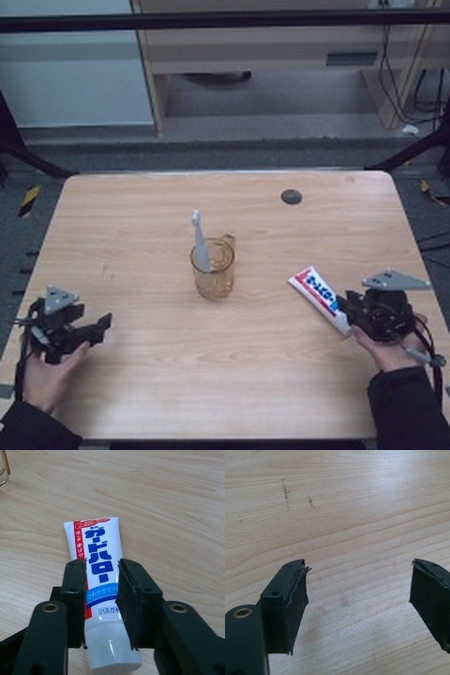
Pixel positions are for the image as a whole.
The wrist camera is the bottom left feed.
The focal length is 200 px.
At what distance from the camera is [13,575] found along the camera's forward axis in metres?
0.192

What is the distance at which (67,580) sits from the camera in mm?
81

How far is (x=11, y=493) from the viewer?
0.845 ft

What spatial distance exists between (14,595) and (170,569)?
0.152m

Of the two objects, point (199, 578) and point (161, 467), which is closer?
point (199, 578)

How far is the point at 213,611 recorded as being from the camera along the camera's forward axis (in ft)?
0.622

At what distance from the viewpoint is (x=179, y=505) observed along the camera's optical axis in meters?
0.261

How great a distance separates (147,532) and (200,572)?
0.067m

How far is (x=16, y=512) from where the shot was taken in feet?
0.786

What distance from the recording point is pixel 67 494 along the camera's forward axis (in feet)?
0.860

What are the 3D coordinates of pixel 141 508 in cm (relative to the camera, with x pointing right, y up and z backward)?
(3.5, 6.5, -25.5)

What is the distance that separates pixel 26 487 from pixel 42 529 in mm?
83

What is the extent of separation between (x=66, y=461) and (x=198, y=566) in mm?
237

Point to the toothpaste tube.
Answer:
(99,572)

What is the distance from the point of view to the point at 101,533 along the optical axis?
20.1 centimetres

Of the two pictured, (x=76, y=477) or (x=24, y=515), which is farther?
(x=76, y=477)

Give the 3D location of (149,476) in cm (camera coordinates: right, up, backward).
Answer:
(5.0, 11.8, -29.0)

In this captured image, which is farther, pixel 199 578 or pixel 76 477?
pixel 76 477
